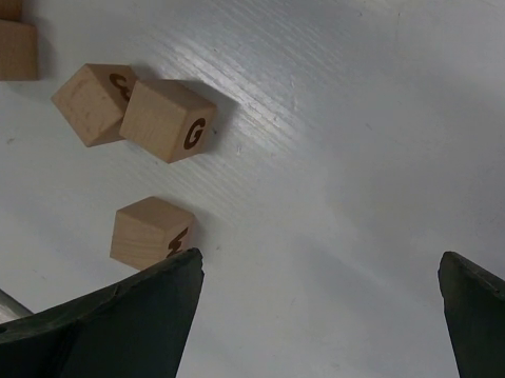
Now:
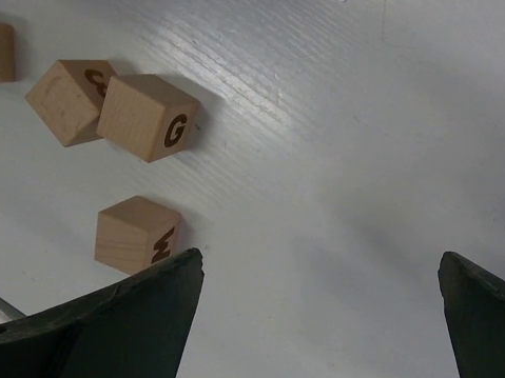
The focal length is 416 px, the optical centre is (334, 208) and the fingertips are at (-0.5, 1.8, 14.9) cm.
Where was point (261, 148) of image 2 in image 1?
[275, 153]
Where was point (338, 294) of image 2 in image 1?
[344, 296]
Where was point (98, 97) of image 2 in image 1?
[122, 100]
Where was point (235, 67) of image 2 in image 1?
[253, 75]
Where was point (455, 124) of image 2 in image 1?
[461, 133]
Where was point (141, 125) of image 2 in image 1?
[163, 128]
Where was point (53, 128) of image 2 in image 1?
[77, 129]
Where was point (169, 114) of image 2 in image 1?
[190, 118]
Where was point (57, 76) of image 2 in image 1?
[84, 79]
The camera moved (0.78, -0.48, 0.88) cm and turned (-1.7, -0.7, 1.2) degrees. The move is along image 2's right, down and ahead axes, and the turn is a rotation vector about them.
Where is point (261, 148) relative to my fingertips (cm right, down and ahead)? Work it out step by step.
Same point in image 1: (275, 153)
Lens distortion: small
With the camera's turn undone = (275, 153) rotated by (1.7, 0.7, -1.2) degrees = (279, 142)
Parallax in x = 279 - 261 = 18 px
Pixels from centre = 279 - 334 = -55 px
Depth = (focal length · move right - pixels from centre · move ahead) / parallax = (416 · 0.78 - (-55) · 0.88) / 18 = (324.48 - (-48.4)) / 18 = 372.88 / 18 = 20.7 cm
Right of the camera = (x - centre x) · depth / focal length = (261 - 334) · 20.7 / 416 = -3.6 cm
Down from the camera = (y - centre y) · depth / focal length = (148 - 208) · 20.7 / 416 = -3.0 cm
From the fingertips = (right, down, depth) - fingertips = (-3.6, -3.0, 20.7) - (-0.5, 1.8, 14.9) = (-3.1, -4.8, 5.8) cm
Between the fingers? no
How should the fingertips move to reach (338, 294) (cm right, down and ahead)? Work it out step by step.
Same point in image 1: (344, 296)
Lens distortion: small, but there's too little parallax to triangulate reliably
Estimated depth ≈ 22.7 cm
Right of the camera = (x - centre x) · depth / focal length = (338 - 334) · 22.7 / 416 = 0.2 cm
Down from the camera = (y - centre y) · depth / focal length = (294 - 208) · 22.7 / 416 = 4.7 cm
From the fingertips = (right, down, depth) - fingertips = (0.2, 4.7, 22.7) - (-0.5, 1.8, 14.9) = (0.7, 2.9, 7.8) cm
Between the fingers? no
